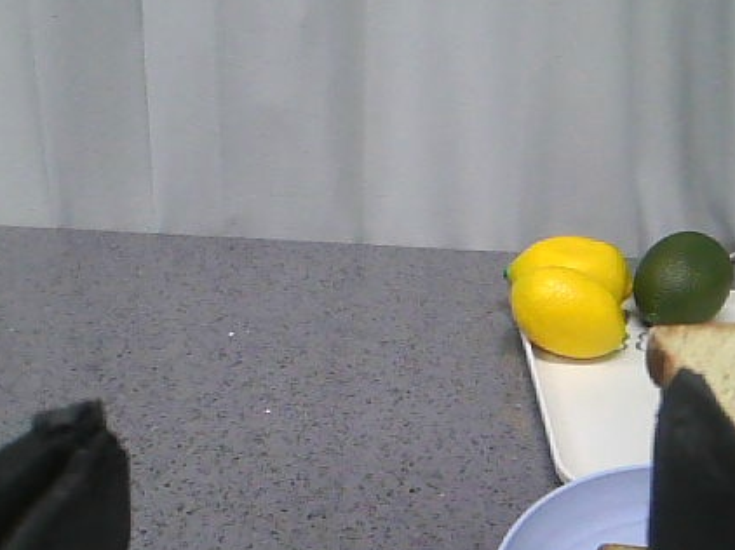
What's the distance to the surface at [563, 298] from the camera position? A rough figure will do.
around 56 centimeters
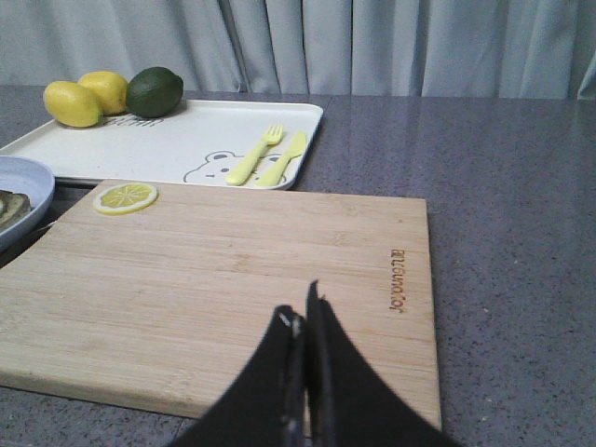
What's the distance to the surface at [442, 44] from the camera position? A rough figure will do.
around 69 centimeters
